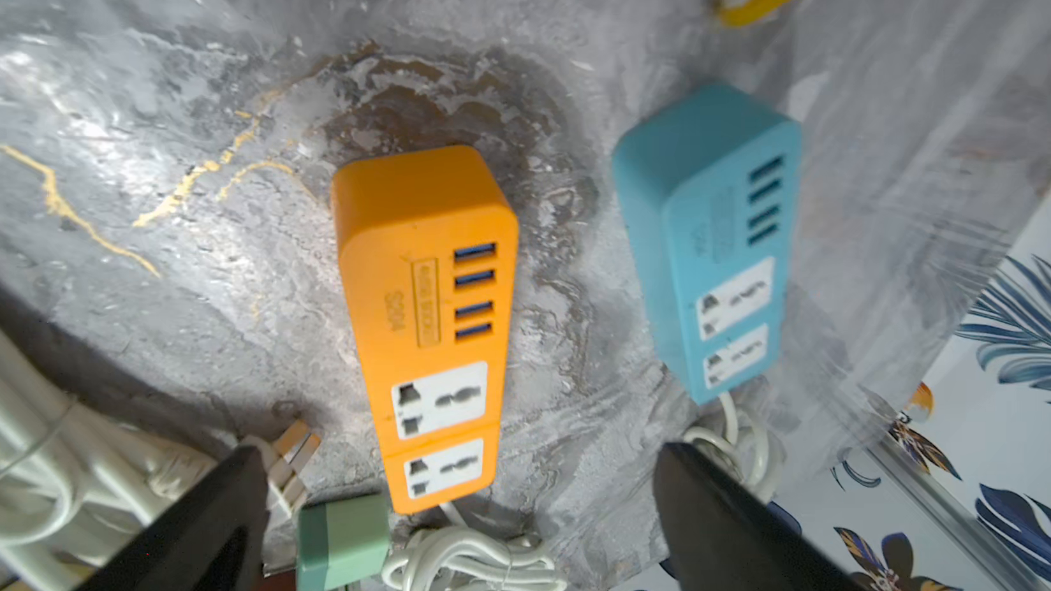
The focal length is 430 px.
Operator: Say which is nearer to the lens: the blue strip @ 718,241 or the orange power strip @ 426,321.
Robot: the orange power strip
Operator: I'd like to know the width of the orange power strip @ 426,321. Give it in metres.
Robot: 0.047 m
